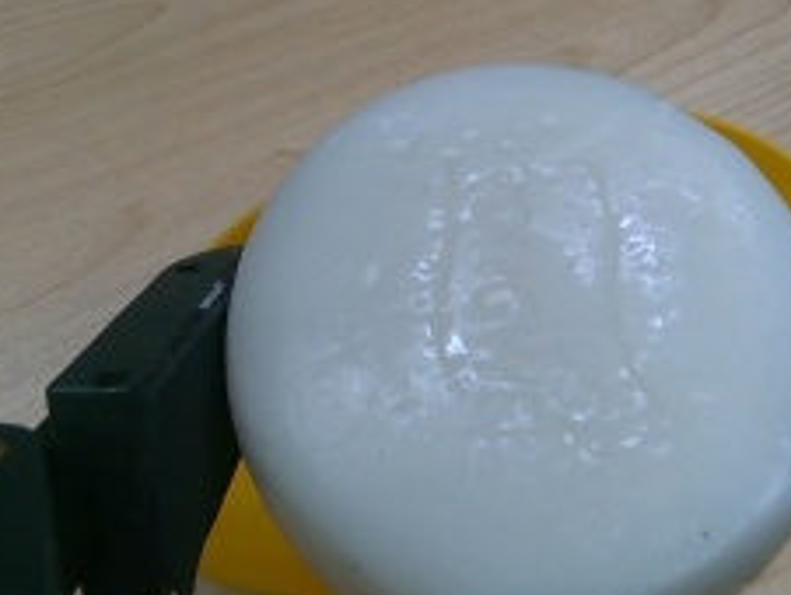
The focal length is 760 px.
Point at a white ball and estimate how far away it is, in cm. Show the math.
Location: (533, 337)
Opposite edges: (315, 149), (746, 580)
Span in pixels = √((746 − 315)² + (580 − 149)²) = 610 px
Actual span ≈ 5.9 cm
Distance from the camera = focal length × actual span / span in pixels = 760 × 5.9 / 610 = 7.4 cm
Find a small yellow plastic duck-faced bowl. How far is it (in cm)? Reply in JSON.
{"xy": [253, 565], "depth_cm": 10.4}
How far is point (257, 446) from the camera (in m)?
0.072
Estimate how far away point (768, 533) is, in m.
0.067
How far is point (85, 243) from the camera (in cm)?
18.1
